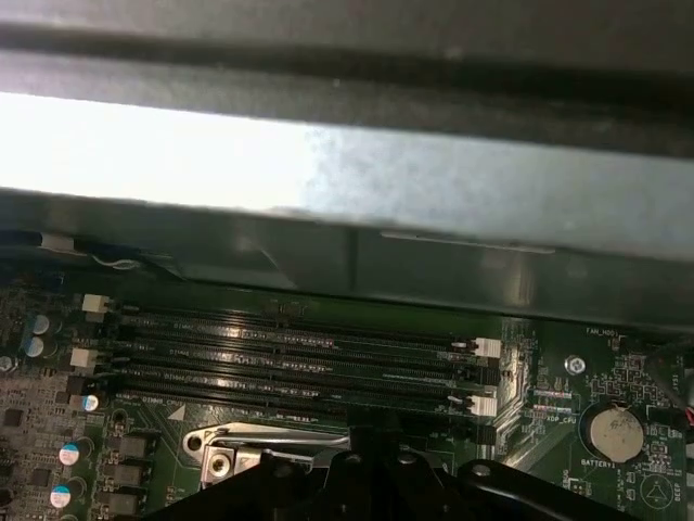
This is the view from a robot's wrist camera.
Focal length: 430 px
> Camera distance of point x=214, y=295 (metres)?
0.179 m.
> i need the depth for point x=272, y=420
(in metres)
0.171 m.
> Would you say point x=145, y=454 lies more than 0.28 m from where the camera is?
No.
